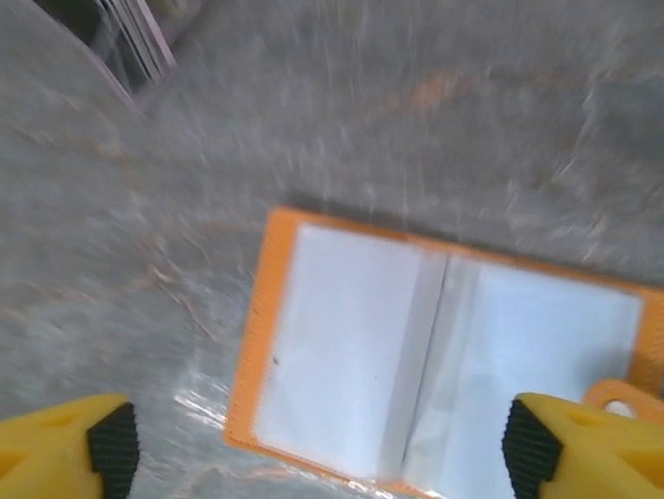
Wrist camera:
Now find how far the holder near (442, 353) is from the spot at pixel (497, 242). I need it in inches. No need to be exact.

Around 2 inches, point to point.

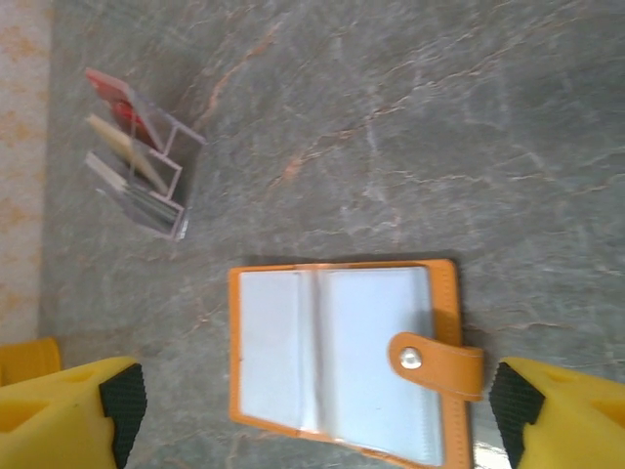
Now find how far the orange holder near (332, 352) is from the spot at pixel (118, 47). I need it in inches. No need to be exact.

Around 17 inches, point to point.

